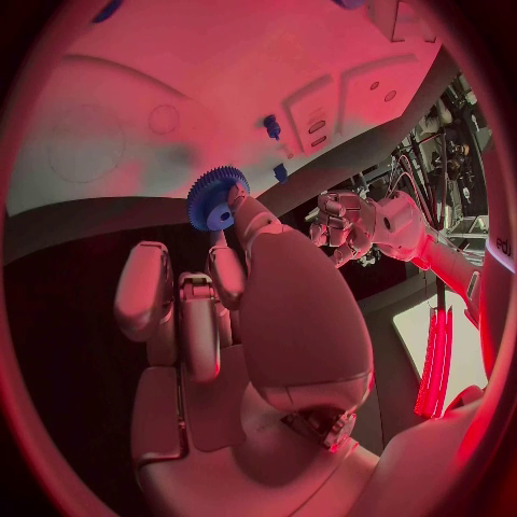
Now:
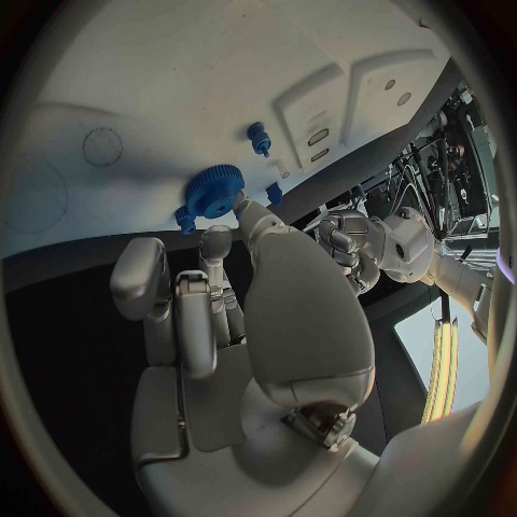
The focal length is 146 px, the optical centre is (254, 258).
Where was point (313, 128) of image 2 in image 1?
[313, 120]
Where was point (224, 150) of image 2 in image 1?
[246, 134]
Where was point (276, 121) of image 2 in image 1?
[284, 114]
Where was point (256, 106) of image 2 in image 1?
[271, 104]
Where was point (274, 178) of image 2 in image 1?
[280, 159]
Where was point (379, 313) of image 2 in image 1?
[377, 306]
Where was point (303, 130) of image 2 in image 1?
[304, 122]
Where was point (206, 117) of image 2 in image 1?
[237, 110]
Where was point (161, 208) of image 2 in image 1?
[190, 177]
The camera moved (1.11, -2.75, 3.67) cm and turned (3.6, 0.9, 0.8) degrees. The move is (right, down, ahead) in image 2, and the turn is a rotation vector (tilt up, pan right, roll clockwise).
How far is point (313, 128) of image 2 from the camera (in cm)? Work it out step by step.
In image 1: (313, 120)
Lens distortion: too large to triangulate
Estimated depth: about 10.2 cm
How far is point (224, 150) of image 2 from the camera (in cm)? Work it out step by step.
In image 1: (246, 134)
Lens distortion: too large to triangulate
Estimated depth: about 10.0 cm
